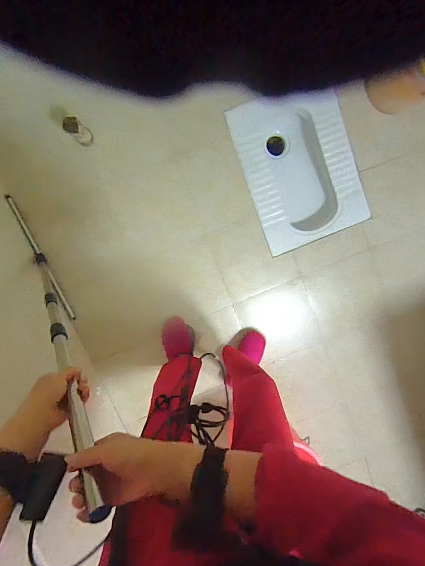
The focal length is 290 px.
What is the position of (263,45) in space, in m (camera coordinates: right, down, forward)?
(0.178, -0.835, 1.027)

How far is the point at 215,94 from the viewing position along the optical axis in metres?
1.010

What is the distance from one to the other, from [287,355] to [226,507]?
0.952 meters

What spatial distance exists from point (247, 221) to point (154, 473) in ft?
2.917

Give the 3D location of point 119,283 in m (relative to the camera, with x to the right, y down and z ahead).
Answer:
(-0.375, 0.001, 1.175)

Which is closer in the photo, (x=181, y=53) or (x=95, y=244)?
(x=181, y=53)

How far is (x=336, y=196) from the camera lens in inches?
44.49

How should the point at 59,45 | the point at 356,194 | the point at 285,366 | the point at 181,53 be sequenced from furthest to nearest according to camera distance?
the point at 285,366 → the point at 356,194 → the point at 181,53 → the point at 59,45

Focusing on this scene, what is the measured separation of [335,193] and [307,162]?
0.566 feet

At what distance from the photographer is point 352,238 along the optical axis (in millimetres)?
1119

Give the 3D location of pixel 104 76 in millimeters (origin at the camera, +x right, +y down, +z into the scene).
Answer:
(-343, -655, 926)

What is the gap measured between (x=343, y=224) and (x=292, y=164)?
0.330 meters

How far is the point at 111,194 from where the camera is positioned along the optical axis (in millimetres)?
1083

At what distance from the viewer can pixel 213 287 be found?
114.4 cm

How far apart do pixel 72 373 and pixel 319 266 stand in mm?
925

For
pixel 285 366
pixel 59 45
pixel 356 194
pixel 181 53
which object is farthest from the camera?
pixel 285 366

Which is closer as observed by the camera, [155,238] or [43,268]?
[43,268]

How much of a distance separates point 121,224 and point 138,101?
0.419 metres

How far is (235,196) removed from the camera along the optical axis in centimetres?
104.4

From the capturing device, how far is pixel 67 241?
1089 mm

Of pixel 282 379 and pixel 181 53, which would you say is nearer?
pixel 181 53

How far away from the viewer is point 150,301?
1.193 meters

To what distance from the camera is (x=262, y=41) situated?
1021 mm
